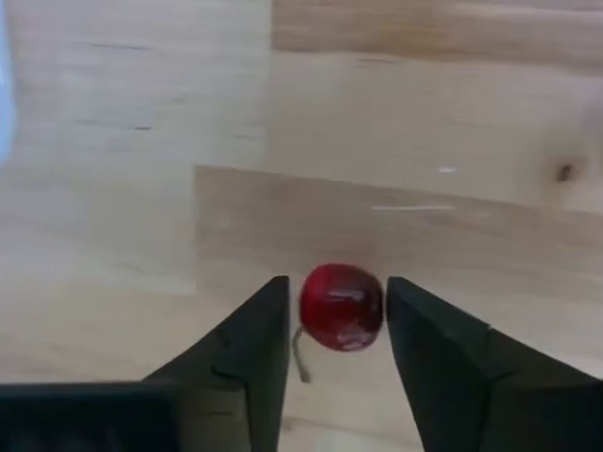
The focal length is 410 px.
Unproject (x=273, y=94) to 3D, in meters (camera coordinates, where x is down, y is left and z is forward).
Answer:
(-0.032, 0.007, 0.099)

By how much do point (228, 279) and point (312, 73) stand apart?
63 mm

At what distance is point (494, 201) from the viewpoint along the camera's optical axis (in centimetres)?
9.9

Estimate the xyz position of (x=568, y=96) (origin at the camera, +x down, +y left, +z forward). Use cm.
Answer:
(-2.8, -5.8, 8.7)

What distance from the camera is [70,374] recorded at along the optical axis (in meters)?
0.152

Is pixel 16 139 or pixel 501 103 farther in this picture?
pixel 16 139

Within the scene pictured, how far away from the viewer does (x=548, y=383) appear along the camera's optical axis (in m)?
0.056

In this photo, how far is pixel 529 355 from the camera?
6.4cm

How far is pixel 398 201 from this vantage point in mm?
104

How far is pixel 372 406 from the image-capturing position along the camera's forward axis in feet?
0.435

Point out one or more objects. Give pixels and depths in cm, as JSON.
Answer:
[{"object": "red cherry", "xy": [341, 305], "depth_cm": 10.1}]

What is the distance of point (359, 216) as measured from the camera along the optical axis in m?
0.107

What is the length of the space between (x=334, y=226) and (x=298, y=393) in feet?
0.204

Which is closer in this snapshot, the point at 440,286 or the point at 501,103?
the point at 501,103

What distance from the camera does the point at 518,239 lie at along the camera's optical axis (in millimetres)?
102

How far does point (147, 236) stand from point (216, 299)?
1.09 inches

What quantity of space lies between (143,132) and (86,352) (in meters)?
0.086

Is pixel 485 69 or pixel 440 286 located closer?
pixel 485 69
